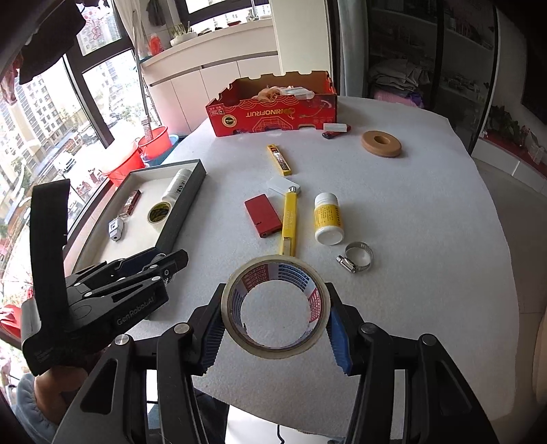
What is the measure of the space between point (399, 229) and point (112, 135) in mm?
1846

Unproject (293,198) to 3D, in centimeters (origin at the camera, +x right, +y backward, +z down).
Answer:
(2.5, -29.1, -4.9)

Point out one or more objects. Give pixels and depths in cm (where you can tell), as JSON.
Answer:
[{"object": "yellow-label bottle", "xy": [328, 219], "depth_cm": 23.8}, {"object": "smaller hose clamp", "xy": [356, 256], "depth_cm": 24.4}, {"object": "clear tape roll", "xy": [275, 309]}]

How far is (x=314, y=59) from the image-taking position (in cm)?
74.8

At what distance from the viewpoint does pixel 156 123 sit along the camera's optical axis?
151.4 centimetres

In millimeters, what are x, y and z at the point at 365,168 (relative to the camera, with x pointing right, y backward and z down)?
(156, -332, -114)

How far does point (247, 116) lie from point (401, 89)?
0.90m

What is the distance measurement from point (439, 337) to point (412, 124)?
50.7 centimetres

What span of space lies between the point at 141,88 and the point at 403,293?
1.86m

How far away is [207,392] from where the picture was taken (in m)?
0.17

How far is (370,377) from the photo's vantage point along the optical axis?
1.92 inches

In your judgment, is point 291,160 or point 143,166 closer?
point 291,160

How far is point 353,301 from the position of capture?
0.702 feet

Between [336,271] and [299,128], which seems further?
[299,128]

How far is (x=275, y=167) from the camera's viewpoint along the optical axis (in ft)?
1.19

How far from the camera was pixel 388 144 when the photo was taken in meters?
0.34

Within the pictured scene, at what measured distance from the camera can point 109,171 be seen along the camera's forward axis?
40.18 inches

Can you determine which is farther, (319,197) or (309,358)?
(319,197)
